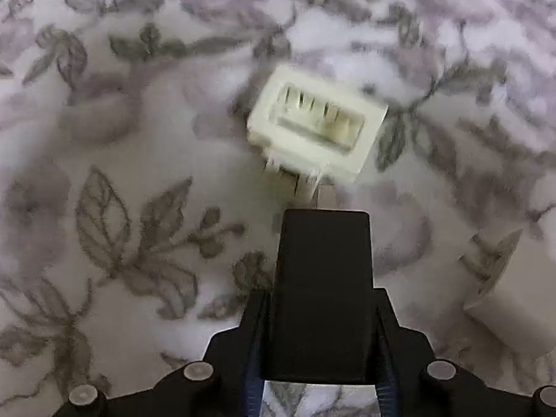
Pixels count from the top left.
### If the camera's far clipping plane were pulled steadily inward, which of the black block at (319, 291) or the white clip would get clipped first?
The white clip

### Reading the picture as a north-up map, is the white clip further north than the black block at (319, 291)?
Yes

